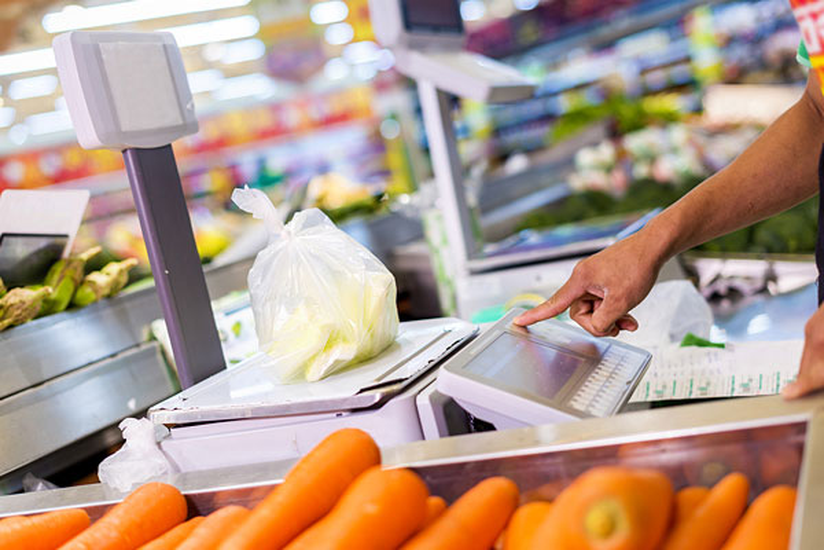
Q1. Could you estimate how far the spot at 776,415 is from the camera?
A: 0.33 m
B: 1.12 m
C: 2.08 m
D: 0.60 m
A1. B

Q2. At what distance from the camera does the plastic bag at 316,294 appear?
A: 4.96 m
B: 1.49 m
C: 2.72 m
D: 9.05 m
A2. B

Q3. What distance separates the white plastic housing at 125,88 from the spot at 776,415?
A: 0.91 m
B: 0.16 m
C: 0.29 m
D: 0.51 m
A3. A

Q4. Give me the depth of the white plastic housing at 125,88.
A: 1.02 m
B: 3.79 m
C: 2.45 m
D: 1.58 m
A4. D

Q5. Measure the scale platform at 324,393 to the plastic bag at 316,294, straight line.
A: 0.24 m
B: 0.08 m
C: 0.14 m
D: 0.42 m
A5. C

Q6. Which one's further back, the scale platform at 324,393 or the green vegetable at 65,281?
A: the green vegetable
B: the scale platform
A6. A

Q7. Compared with the spot at 10,428, is the display monitor at 526,365 closer to the camera?
A: No
B: Yes
A7. B

Q8. How far away does the spot at 687,228 sit from the point where this was shot?
A: 1.54 m
B: 0.99 m
A8. A

